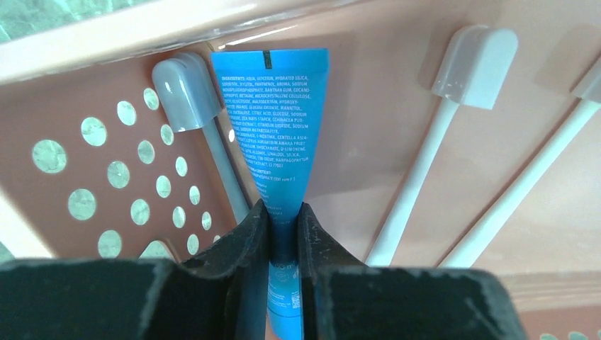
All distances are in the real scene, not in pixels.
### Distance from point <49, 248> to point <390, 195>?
13.1 centimeters.

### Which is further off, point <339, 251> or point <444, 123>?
Point <444, 123>.

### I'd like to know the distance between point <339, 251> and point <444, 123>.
8.0 centimeters.

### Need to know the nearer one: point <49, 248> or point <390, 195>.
Point <49, 248>.

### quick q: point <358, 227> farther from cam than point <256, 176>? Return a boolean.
True

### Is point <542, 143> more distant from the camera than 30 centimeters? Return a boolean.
False

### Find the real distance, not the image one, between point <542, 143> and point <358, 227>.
9.1 centimeters.

